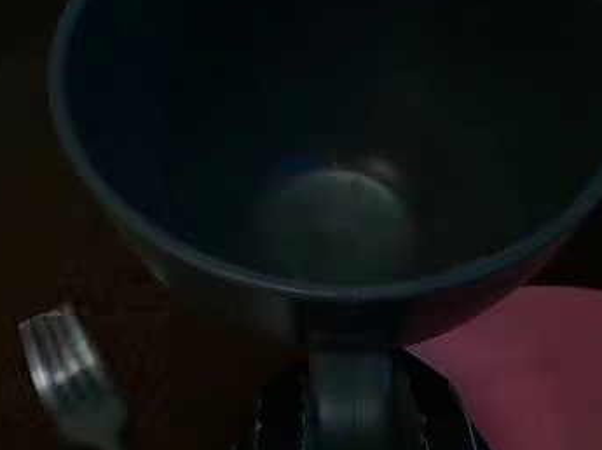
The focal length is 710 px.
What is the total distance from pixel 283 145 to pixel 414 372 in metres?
0.079

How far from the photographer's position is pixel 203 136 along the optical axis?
15.0cm

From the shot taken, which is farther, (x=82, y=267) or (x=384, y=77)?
(x=82, y=267)

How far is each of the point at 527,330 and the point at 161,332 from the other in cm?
14.8

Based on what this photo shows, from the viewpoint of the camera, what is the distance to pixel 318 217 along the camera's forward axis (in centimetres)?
16.1

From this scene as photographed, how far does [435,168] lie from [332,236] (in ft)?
0.088

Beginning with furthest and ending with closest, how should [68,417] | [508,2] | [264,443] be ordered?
[68,417]
[508,2]
[264,443]

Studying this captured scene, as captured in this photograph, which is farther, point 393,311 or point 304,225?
point 304,225

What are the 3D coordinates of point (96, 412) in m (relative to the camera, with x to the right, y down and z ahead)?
(-0.077, 0.070, 0.261)

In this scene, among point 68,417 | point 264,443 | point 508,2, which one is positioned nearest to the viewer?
point 264,443

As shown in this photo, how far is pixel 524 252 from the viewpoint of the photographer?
3.30 inches

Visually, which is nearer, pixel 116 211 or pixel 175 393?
pixel 116 211

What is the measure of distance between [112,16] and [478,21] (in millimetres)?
67

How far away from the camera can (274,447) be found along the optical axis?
8.4cm

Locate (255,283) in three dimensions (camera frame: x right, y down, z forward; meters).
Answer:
(-0.005, 0.007, 0.084)

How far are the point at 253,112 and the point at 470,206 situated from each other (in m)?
0.050

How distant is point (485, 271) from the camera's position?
0.271 ft

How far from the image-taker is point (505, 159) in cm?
14.2

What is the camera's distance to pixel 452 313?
0.091 m

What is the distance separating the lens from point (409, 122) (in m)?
0.158

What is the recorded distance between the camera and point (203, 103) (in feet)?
0.483

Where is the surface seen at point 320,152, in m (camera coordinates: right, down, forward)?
(0.005, -0.017, 0.166)

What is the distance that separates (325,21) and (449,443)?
9.5 cm
